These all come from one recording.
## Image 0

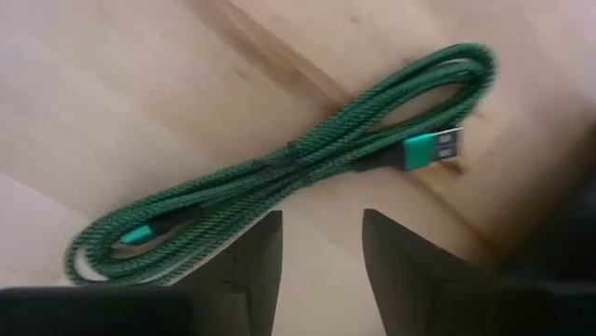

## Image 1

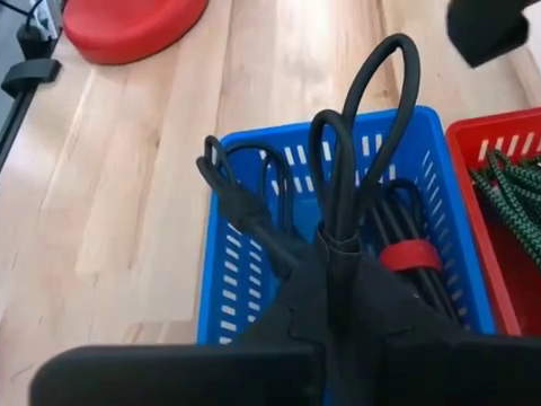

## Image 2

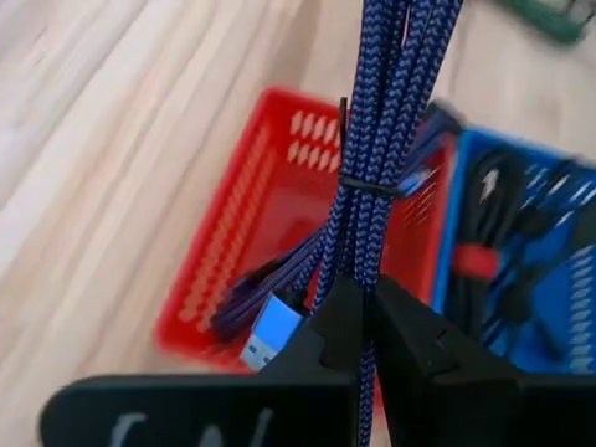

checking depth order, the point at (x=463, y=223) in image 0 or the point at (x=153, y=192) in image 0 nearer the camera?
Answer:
The point at (x=153, y=192) in image 0
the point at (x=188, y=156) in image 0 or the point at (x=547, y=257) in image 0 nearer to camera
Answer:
The point at (x=188, y=156) in image 0
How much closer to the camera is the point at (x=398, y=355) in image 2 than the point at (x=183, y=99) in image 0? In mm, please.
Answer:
37 millimeters
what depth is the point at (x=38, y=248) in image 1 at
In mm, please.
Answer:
274 millimeters
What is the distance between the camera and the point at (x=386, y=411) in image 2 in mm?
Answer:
84 millimeters
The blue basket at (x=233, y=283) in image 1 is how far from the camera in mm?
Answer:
175 millimeters
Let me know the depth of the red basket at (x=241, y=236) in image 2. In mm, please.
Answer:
241 millimeters
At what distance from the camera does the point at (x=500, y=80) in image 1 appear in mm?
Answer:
237 millimeters
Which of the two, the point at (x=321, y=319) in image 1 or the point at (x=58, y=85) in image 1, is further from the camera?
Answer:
The point at (x=58, y=85) in image 1
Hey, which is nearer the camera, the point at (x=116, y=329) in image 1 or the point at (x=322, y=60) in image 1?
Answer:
The point at (x=116, y=329) in image 1
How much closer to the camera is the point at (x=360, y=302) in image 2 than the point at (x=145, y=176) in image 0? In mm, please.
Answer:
29 millimeters
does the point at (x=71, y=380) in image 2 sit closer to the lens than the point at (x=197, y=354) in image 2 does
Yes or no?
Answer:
No
